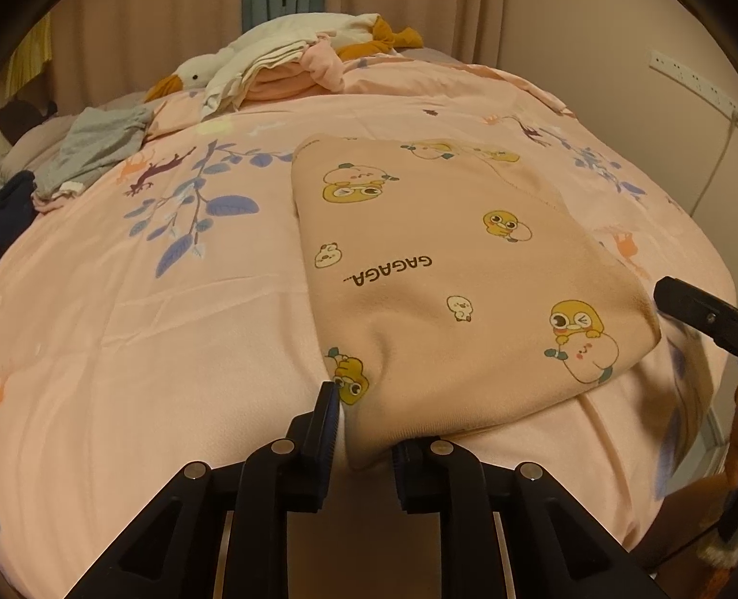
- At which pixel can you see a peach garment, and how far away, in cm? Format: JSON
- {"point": [445, 276], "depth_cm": 12}
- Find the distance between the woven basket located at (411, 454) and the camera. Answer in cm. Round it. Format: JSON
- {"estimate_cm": null}
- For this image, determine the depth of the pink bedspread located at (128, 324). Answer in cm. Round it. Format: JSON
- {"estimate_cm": 13}
